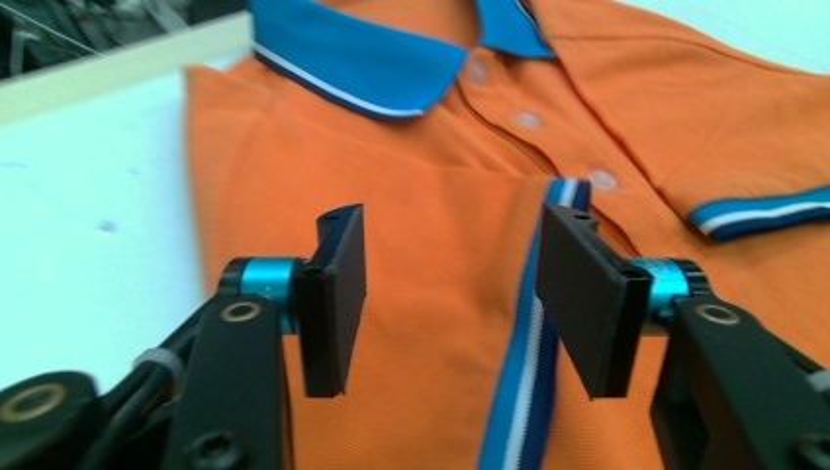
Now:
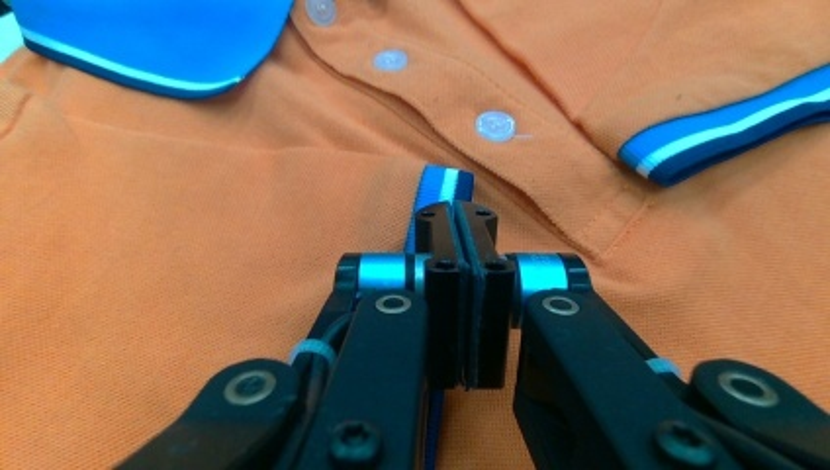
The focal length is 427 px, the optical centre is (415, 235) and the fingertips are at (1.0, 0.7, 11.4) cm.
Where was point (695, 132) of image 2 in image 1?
[743, 211]
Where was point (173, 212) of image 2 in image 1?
[369, 195]
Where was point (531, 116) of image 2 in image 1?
[627, 179]
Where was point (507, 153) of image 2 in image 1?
[611, 200]
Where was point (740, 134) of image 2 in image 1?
[774, 218]
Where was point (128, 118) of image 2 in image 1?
[330, 123]
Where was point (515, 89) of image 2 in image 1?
[616, 157]
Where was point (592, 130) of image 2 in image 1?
[669, 196]
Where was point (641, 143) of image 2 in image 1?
[705, 211]
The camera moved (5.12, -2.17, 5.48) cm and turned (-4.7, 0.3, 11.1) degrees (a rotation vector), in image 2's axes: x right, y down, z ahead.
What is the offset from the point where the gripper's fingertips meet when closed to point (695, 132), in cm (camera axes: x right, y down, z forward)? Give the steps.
Match in image 1: (743, 211)
Lens distortion: small
Without the rotation = (743, 211) rotated by (4.7, -0.3, -11.1) degrees = (730, 113)
Disparity in x = 730 - 695 = 35 px
Pixels from centre = 730 - 415 = 315 px
Depth = (focal length · move right - pixels from centre · move ahead) / disparity = (427 · 5.12 - 315 · 5.48) / 35 = (2186.24 - 1726.2) / 35 = 460.04 / 35 = 13.1 cm
Right of the camera = (x - centre x) · depth / focal length = (695 - 415) · 13.1 / 427 = 8.6 cm
Down from the camera = (y - centre y) · depth / focal length = (132 - 235) · 13.1 / 427 = -3.2 cm
From the fingertips = (right, down, depth) - fingertips = (8.6, -3.2, 13.1) - (1.0, 0.7, 11.4) = (7.6, -3.9, 1.7) cm
Is that point where the fingertips would close? no
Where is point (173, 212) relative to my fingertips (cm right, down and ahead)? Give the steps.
Match in image 1: (369, 195)
Lens distortion: small
Without the rotation = (369, 195) rotated by (4.7, -0.3, -11.1) degrees = (356, 169)
Disparity in x = 356 - 173 = 183 px
Pixels from centre = 356 - 415 = -59 px
Depth = (focal length · move right - pixels from centre · move ahead) / disparity = (427 · 5.12 - (-59) · 5.48) / 183 = (2186.24 - (-323.32)) / 183 = 2509.56 / 183 = 13.7 cm
Right of the camera = (x - centre x) · depth / focal length = (173 - 415) · 13.7 / 427 = -7.8 cm
Down from the camera = (y - centre y) · depth / focal length = (212 - 235) · 13.7 / 427 = -0.7 cm
From the fingertips = (right, down, depth) - fingertips = (-7.8, -0.7, 13.7) - (1.0, 0.7, 11.4) = (-8.8, -1.4, 2.3) cm
Is that point where the fingertips would close? no
